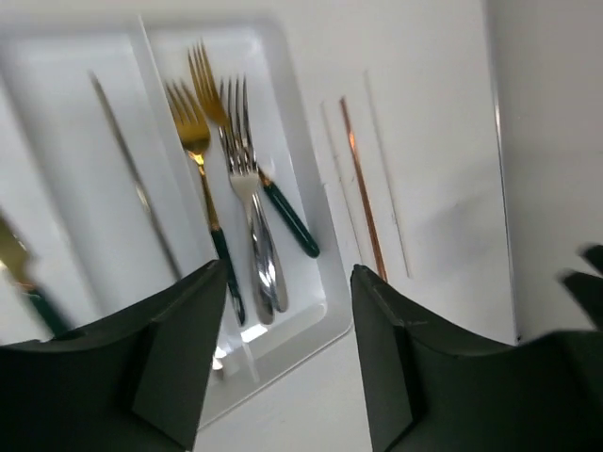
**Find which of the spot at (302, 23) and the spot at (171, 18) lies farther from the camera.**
Between the spot at (302, 23) and the spot at (171, 18), the object deeper in the scene is the spot at (302, 23).

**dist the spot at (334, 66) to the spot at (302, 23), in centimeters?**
The estimated distance from the spot at (302, 23) to the spot at (334, 66) is 4.8 centimeters.

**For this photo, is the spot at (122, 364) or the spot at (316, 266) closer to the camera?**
Of the spot at (122, 364) and the spot at (316, 266), the shallower in depth is the spot at (122, 364).

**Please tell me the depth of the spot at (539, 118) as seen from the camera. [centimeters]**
The spot at (539, 118) appears at a camera distance of 52.6 centimeters.

